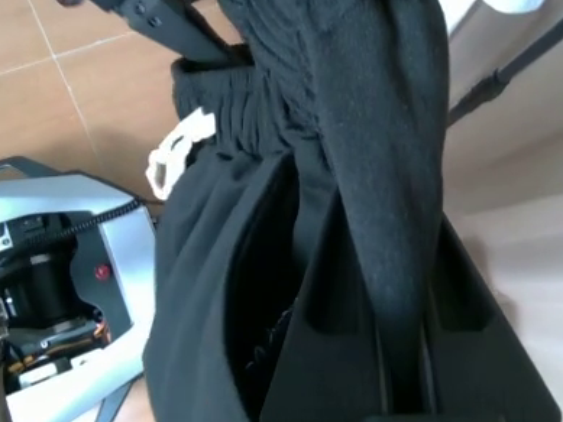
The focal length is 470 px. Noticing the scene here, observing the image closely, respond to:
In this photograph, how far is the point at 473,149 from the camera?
3.611ft

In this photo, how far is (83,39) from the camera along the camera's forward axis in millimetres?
1343

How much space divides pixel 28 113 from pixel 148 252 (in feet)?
1.88

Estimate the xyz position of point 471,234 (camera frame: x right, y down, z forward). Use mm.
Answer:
(551, 69, 1295)

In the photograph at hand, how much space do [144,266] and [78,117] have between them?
51.8 centimetres

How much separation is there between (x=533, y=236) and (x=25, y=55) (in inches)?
54.32

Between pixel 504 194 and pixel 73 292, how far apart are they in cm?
99.9

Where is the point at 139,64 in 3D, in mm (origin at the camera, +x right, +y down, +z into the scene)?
(-386, -409, 1349)

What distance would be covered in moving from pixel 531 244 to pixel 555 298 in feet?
0.45

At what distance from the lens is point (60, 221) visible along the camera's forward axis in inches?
41.67

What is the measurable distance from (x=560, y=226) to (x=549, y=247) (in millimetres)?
85

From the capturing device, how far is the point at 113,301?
3.488 ft

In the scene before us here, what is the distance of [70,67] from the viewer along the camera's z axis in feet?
4.37

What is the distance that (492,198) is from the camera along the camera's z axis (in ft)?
3.65

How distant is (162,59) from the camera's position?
4.442ft

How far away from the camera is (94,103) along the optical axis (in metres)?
1.33

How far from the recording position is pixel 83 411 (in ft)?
3.39

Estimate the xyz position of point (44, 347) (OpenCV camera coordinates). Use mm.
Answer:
(-496, 289, 1059)
